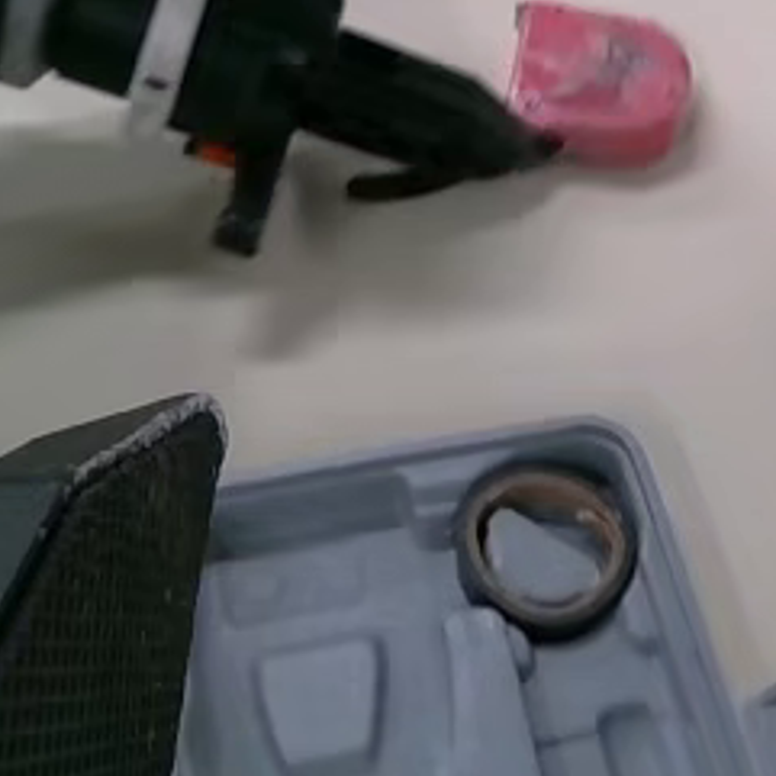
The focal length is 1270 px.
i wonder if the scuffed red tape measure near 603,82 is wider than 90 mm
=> no
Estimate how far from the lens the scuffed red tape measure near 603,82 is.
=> 16 in
